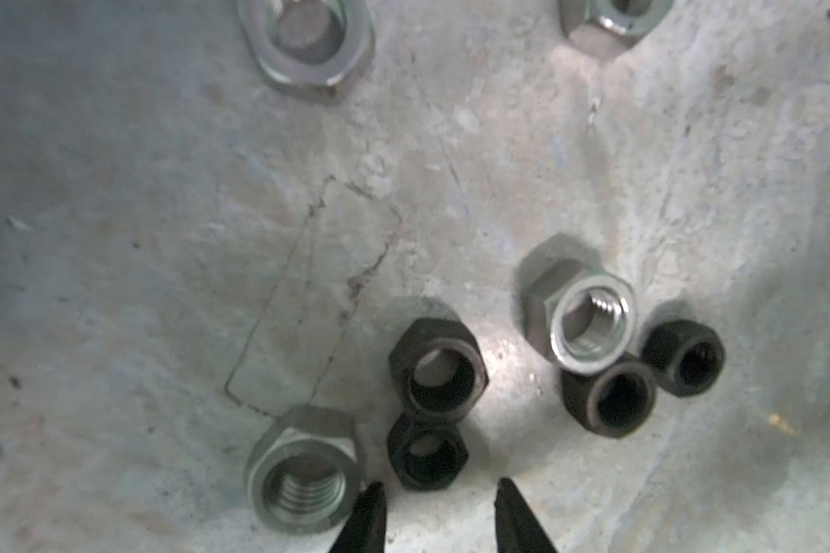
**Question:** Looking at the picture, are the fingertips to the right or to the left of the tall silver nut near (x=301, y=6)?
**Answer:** right

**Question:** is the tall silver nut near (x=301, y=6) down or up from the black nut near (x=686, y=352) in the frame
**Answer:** up

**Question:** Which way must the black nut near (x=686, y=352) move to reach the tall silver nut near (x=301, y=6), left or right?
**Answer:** left

